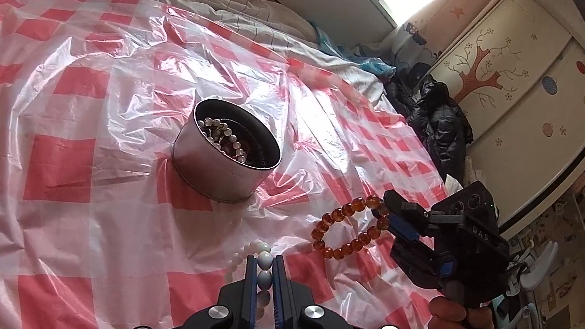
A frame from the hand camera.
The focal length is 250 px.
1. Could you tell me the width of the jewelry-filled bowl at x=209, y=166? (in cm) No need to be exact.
Approximately 9 centimetres
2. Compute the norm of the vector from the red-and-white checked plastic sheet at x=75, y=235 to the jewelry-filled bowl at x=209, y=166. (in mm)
Approximately 120 millimetres
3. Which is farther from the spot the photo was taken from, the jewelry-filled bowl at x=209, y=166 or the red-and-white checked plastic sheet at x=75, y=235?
The jewelry-filled bowl
